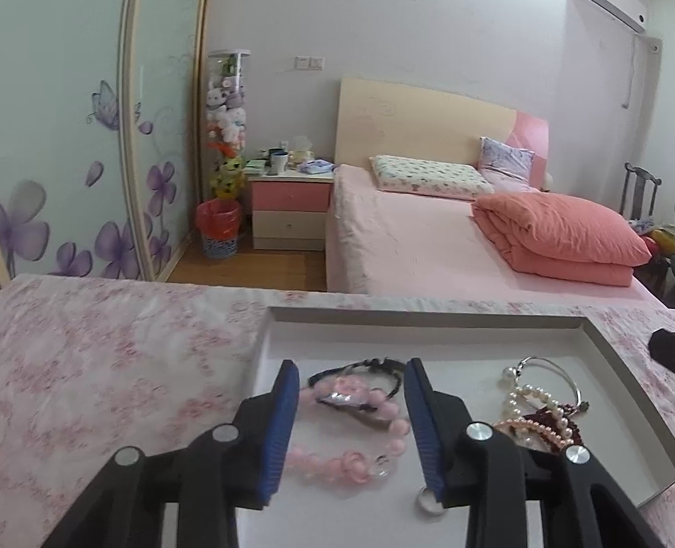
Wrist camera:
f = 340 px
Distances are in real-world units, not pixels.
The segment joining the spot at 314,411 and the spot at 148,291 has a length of 23.1 centimetres.
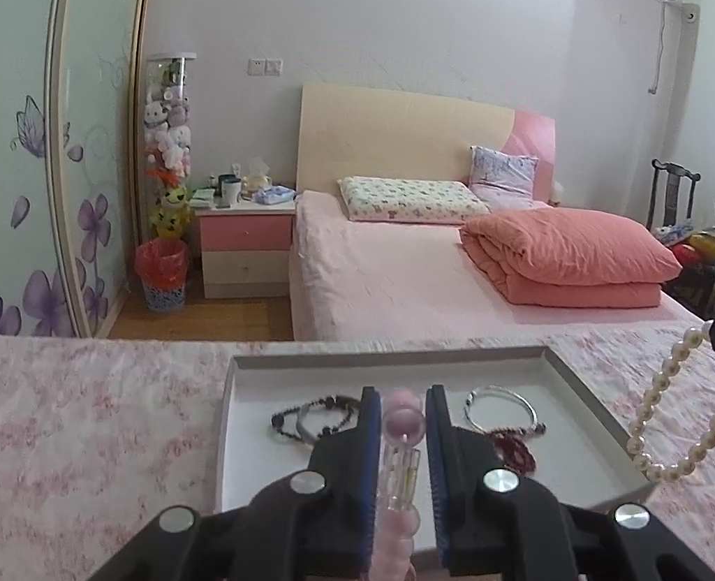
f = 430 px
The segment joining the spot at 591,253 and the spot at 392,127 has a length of 129.8 centimetres.
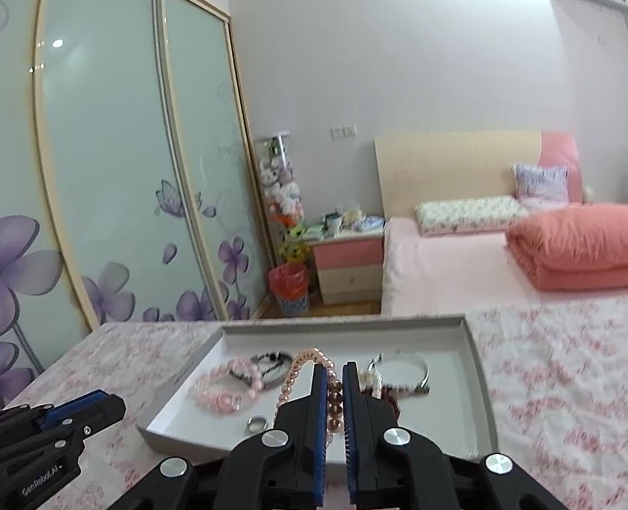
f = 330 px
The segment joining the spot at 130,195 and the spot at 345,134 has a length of 148.1 centimetres.
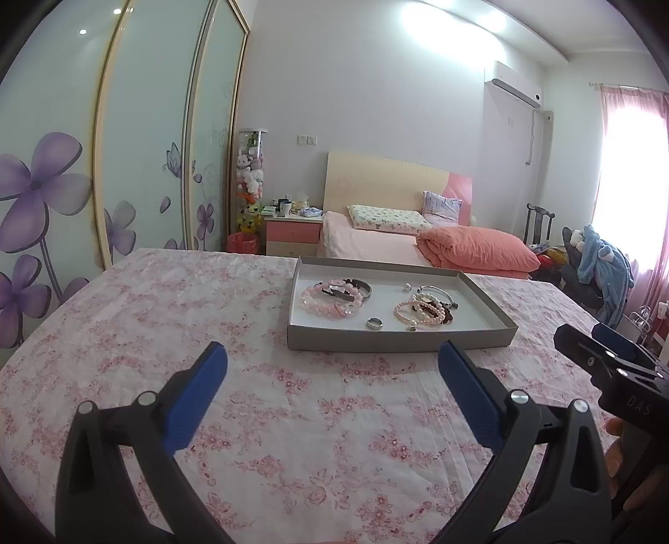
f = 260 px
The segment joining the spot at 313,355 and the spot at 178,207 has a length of 145.0 centimetres.
